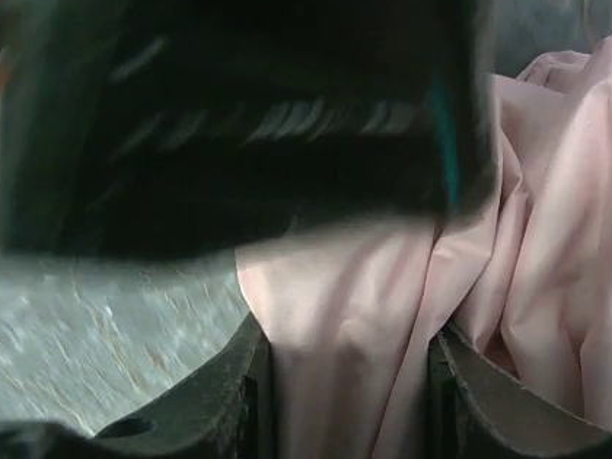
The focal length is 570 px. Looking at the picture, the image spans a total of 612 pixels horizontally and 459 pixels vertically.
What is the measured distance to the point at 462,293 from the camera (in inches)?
4.56

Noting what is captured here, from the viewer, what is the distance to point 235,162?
0.072 metres

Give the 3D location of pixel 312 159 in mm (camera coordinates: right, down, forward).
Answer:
(1, -9, 78)

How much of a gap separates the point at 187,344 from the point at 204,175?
0.109m

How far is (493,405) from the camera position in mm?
80

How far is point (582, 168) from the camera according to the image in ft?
0.372

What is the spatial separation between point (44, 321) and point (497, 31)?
15.5 centimetres

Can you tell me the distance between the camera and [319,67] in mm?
67

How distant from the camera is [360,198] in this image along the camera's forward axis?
0.289 ft

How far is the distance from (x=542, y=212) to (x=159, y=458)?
3.63 inches

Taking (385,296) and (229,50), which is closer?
(229,50)

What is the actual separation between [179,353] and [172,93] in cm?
12.3

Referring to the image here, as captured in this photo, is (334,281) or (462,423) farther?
(334,281)

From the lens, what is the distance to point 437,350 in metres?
0.109

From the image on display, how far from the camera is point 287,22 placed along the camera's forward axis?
0.202ft

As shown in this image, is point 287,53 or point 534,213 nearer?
point 287,53

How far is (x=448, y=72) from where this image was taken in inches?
2.90

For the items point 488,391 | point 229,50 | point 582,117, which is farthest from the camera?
point 582,117

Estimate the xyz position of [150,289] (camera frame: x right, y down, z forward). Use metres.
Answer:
(-0.045, 0.018, 0.172)

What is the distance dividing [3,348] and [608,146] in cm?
18.0

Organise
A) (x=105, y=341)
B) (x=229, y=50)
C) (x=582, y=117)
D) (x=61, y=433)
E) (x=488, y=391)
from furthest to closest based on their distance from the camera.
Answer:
(x=105, y=341) → (x=582, y=117) → (x=488, y=391) → (x=229, y=50) → (x=61, y=433)

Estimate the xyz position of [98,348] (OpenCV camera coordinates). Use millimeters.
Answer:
(-62, 36, 177)
